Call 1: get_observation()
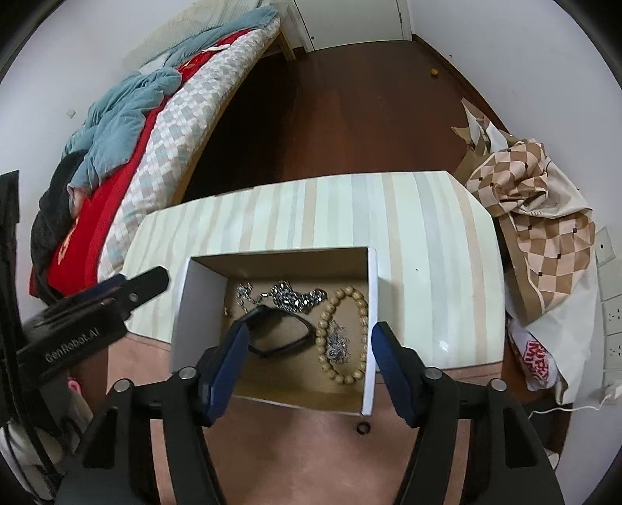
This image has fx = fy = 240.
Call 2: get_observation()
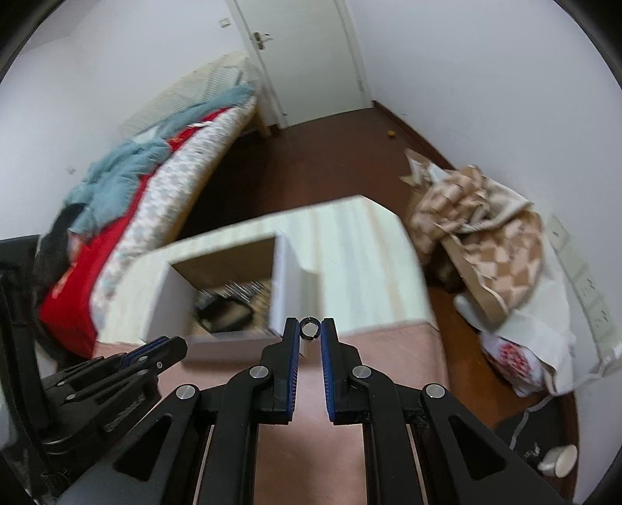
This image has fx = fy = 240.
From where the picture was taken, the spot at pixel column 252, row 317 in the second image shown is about 278mm away.
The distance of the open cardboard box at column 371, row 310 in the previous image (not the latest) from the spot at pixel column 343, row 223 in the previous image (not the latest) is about 134mm.
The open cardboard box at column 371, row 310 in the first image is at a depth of 154mm.
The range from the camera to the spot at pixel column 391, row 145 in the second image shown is 1331mm.
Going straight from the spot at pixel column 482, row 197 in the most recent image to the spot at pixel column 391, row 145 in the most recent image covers 1019mm.
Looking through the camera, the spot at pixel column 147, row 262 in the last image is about 447mm away.
